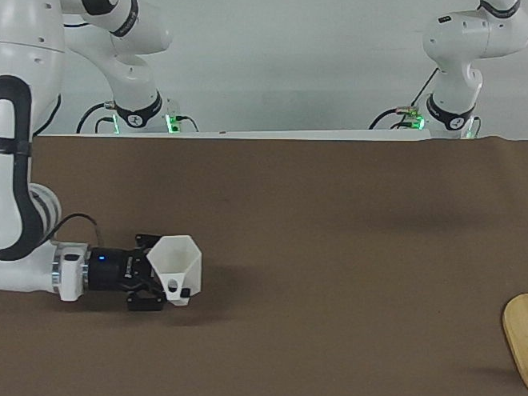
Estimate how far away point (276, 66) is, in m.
1.78
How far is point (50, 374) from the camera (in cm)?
88.5
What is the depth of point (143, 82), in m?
1.21
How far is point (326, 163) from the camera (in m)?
1.20
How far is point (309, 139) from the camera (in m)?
1.25
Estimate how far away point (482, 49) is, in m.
1.12
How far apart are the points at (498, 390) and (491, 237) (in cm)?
34.1
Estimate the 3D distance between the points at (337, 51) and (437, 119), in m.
0.60
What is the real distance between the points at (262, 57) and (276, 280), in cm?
104.8
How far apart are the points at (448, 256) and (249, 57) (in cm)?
109.1
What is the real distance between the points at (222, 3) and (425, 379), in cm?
131.4
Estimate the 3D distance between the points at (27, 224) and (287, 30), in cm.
125.0
